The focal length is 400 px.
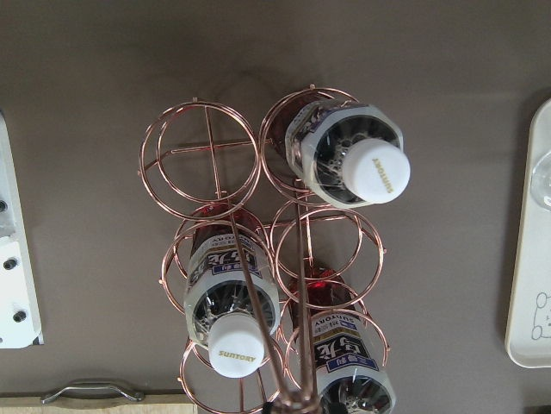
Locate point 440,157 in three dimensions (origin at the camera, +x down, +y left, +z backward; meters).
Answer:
(-0.053, -0.168, -0.410)

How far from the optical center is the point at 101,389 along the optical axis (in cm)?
45.5

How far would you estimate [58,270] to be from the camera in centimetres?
43.0

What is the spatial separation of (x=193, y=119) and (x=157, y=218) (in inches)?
4.31

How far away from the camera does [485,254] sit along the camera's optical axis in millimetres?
437

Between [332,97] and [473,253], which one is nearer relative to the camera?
[332,97]

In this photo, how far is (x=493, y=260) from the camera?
17.29 inches

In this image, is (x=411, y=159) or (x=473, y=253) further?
(x=473, y=253)

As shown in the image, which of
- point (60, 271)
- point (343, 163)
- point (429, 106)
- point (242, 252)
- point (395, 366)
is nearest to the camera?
point (343, 163)

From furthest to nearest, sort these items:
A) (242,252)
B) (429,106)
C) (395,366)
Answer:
(395,366) → (429,106) → (242,252)

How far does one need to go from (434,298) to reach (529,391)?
0.180 m

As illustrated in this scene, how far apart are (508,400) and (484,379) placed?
46 millimetres

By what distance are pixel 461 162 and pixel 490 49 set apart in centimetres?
11.0

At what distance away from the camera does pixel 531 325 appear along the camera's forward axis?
459 mm

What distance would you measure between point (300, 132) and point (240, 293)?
109 mm

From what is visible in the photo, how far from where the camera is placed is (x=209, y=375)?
0.465 meters

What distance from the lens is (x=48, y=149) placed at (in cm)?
39.9

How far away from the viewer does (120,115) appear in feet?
1.288

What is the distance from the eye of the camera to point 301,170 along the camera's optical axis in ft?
0.834

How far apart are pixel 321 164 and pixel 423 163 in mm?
223

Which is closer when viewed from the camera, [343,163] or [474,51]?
[343,163]

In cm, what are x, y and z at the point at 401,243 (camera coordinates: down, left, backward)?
(3.7, -13.5, -43.2)

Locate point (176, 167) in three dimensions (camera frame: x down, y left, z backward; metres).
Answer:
(-0.042, 0.101, -0.406)
